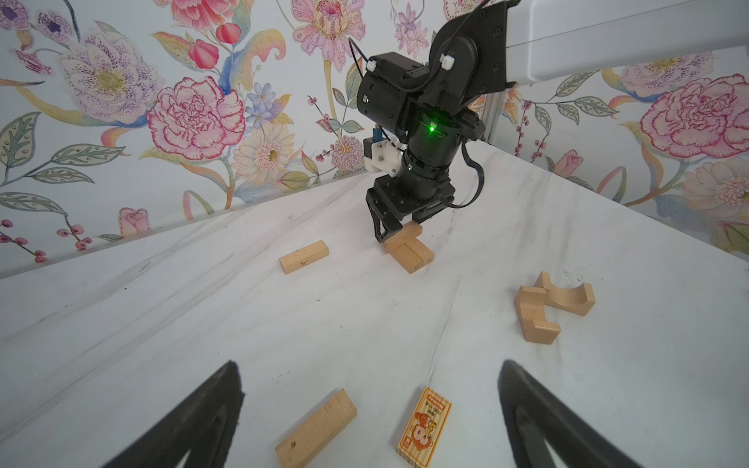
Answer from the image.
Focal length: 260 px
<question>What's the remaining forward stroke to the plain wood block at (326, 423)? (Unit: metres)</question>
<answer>0.085</answer>
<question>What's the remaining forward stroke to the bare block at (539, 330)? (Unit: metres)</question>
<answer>0.159</answer>
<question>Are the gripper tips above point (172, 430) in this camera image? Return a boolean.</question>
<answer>True</answer>
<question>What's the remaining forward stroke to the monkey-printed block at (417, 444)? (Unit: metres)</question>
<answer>0.068</answer>
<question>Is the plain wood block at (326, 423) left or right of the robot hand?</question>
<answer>left</answer>
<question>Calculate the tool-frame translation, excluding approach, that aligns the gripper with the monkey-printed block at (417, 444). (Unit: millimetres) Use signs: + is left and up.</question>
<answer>(-44, -182)</answer>
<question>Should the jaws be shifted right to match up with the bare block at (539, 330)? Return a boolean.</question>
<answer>True</answer>
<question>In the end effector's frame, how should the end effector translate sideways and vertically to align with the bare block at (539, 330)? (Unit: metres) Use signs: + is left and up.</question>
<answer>(-0.200, -0.150)</answer>
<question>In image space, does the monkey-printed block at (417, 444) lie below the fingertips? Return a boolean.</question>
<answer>True</answer>
